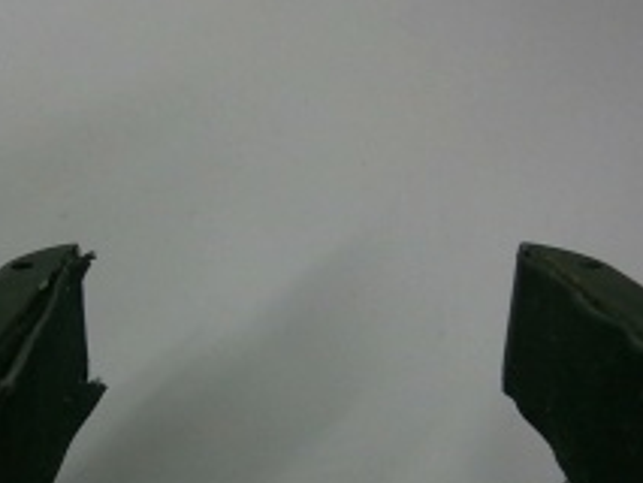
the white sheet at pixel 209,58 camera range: 18 cm
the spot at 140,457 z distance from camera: 12 cm
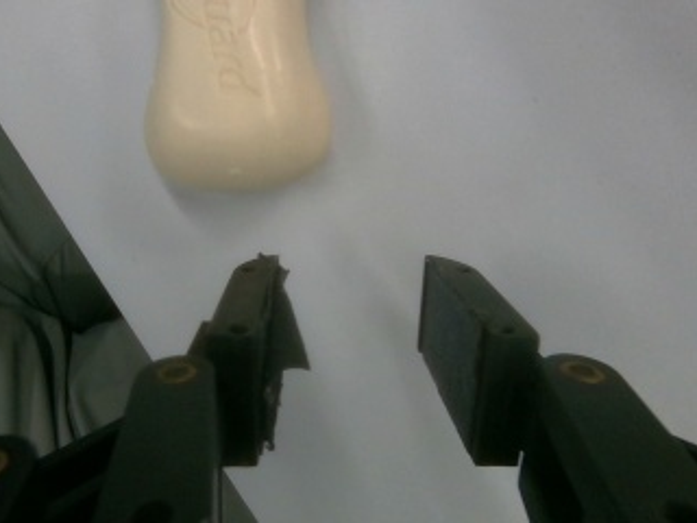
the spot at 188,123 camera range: 11 cm
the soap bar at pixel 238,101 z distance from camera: 11 cm
